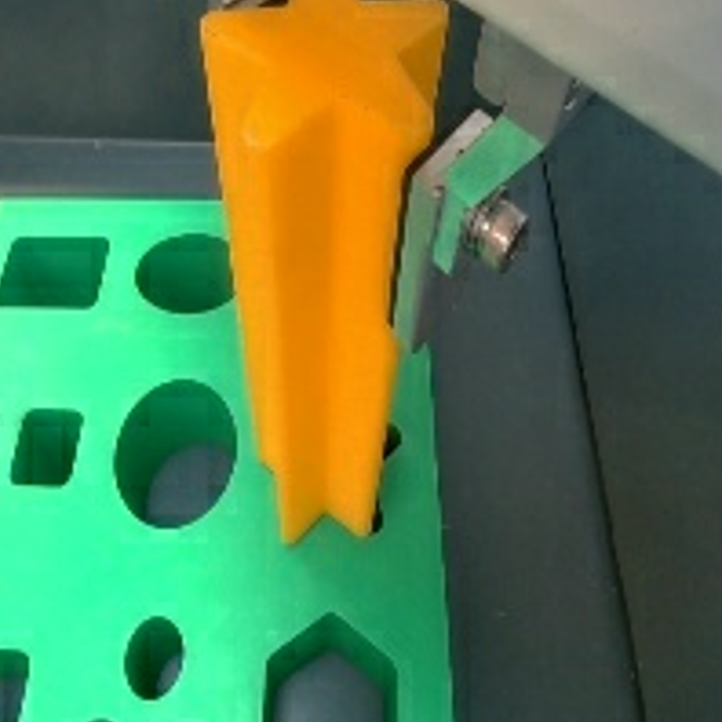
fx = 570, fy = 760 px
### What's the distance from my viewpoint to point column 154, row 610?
21.4 centimeters.

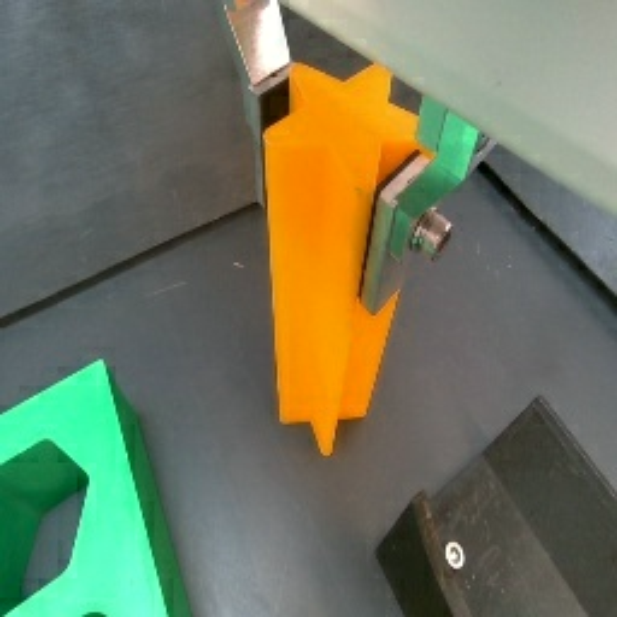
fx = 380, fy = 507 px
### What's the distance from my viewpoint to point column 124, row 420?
19.1 centimeters.

